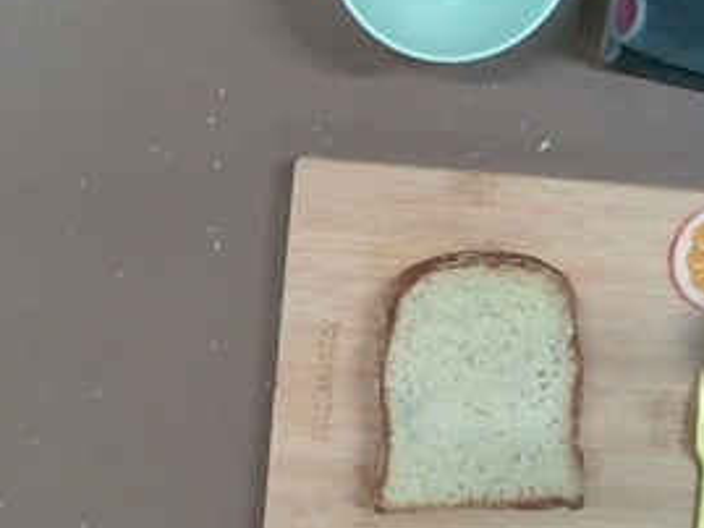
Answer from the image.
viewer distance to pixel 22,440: 568 mm
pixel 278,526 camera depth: 575 mm
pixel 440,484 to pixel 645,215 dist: 184 mm
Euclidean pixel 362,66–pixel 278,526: 261 mm
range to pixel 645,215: 551 mm
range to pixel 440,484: 572 mm
